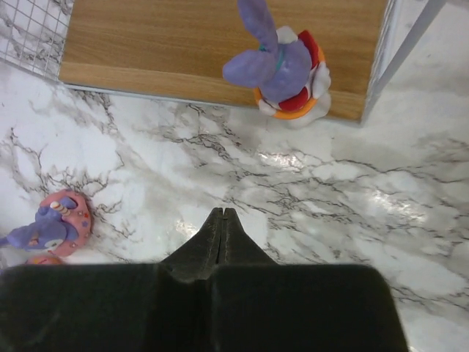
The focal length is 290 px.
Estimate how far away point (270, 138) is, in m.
0.239
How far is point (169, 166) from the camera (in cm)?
26.4
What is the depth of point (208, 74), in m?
0.242
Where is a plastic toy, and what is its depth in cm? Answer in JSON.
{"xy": [286, 72], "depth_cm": 15.0}
